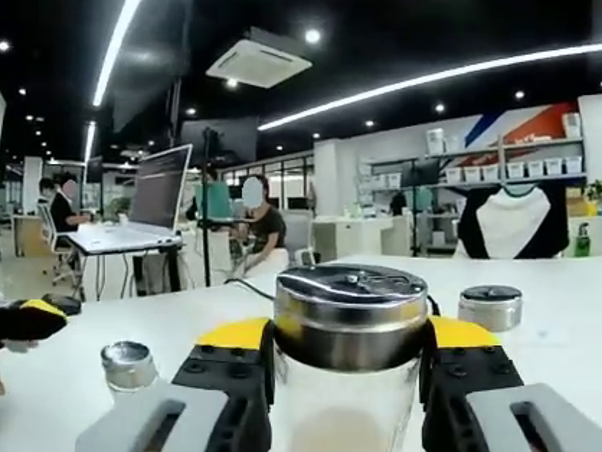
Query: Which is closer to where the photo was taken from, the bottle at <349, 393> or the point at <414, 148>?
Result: the bottle at <349, 393>
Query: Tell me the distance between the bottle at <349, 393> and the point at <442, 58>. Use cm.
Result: 423.8 centimeters
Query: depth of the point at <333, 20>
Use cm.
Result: 266.5 centimeters
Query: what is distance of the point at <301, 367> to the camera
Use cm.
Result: 9.2 centimeters
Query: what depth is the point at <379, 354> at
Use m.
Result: 0.085 meters
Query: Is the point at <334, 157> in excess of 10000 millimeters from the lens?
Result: no
